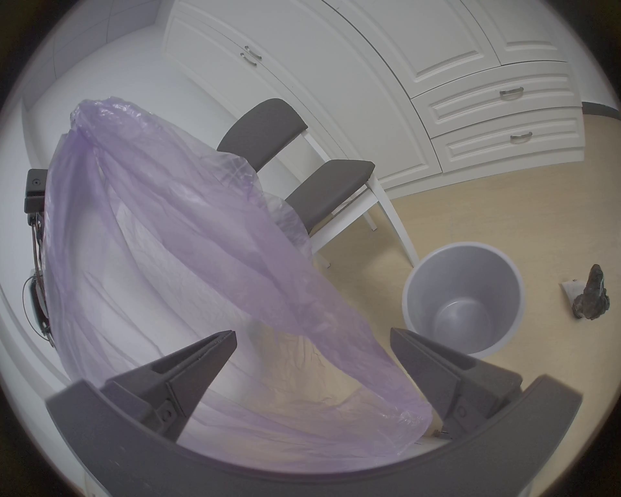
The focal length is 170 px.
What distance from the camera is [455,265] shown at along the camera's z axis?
0.307m

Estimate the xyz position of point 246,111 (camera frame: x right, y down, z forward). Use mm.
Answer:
(-371, -793, 758)

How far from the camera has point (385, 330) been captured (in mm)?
505

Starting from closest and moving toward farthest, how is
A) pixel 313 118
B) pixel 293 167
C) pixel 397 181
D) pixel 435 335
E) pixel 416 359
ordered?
pixel 416 359 < pixel 435 335 < pixel 313 118 < pixel 397 181 < pixel 293 167

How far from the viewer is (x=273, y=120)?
53.4 cm

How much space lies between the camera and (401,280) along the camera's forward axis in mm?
576

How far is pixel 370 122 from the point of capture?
59.7 centimetres

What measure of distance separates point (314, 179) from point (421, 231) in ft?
1.632

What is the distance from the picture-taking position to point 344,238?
100.4 centimetres

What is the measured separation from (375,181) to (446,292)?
34.9 centimetres

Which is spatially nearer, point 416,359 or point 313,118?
point 416,359

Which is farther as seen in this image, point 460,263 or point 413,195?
point 413,195

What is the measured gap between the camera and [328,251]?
1.038 m

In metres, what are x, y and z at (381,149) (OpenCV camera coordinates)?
(0.329, -0.468, 0.681)

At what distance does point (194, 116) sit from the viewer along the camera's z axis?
0.700 m

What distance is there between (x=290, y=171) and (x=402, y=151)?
2.266ft

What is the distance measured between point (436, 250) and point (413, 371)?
0.334m

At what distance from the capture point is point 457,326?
1.164 ft

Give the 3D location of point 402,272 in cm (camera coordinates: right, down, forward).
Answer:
(35.2, 8.9, 59.4)

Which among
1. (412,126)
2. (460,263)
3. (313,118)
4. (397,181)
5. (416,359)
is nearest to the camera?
(416,359)

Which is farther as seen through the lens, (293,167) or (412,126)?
(293,167)

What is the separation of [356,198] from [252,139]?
0.481 metres

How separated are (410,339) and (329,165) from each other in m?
0.591
